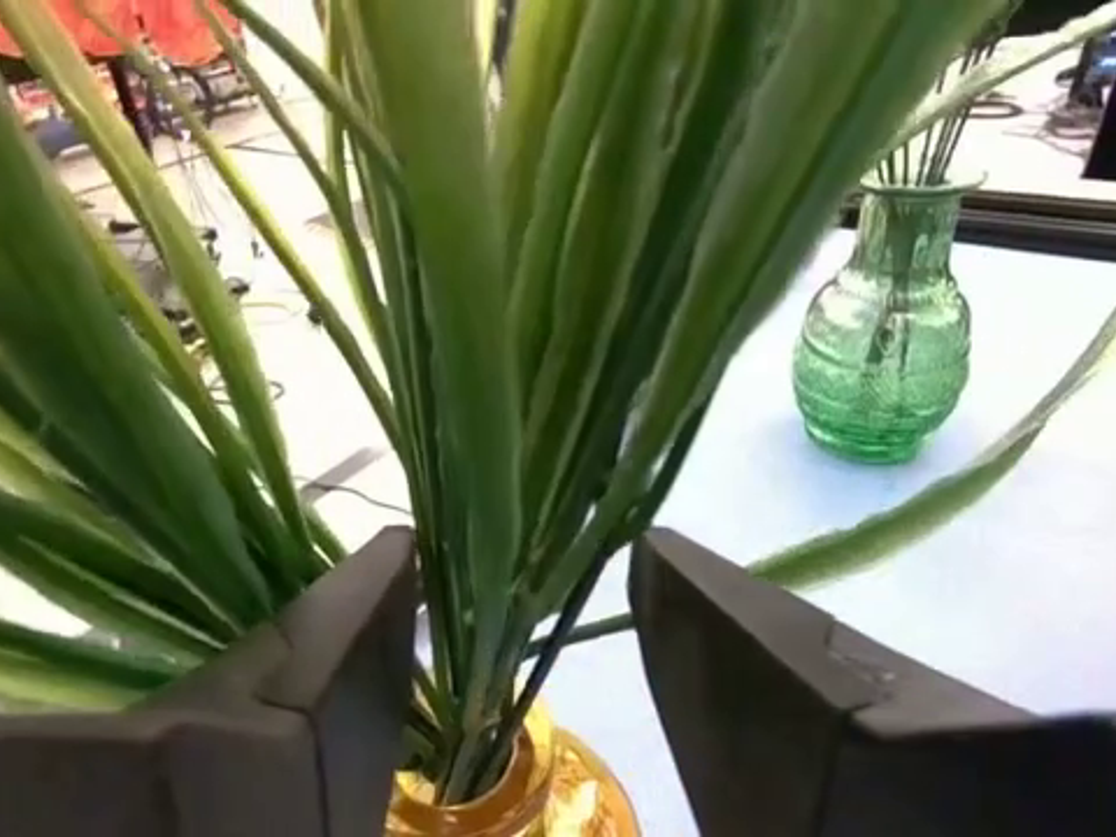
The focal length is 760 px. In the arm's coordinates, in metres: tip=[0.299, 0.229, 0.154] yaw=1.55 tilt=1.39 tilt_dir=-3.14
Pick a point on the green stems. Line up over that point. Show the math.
Green stems: pixel (463, 419)
Spot straight below the gripper: (527, 557)
Gap right in the picture ≈ -0.006 m
Gap up in the picture ≈ -0.008 m, ignoring height (the point only appears above the landing spot because of the viewpoint)
Picture right, in the arm's axes = (cos(yaw), sin(yaw)) = (cos(1.55), sin(1.55)) = (0.021, 1.000)
Picture up, in the arm's axes = (-sin(yaw), cos(yaw)) = (-1.000, 0.021)
Move = gap right × picture right + gap up × picture up = -0.006 × (0.021, 1.000) + (-0.008) × (-1.000, 0.021) = (0.008, -0.006) m
New position = tip + move = (0.299, 0.229) + (0.008, -0.006) = (0.307, 0.223) m
Distance to move = √(0.008² + (-0.006)²) = 0.010 m
Lined up to begin with (within 0.02 m)? 0.010 < 0.02, so yes
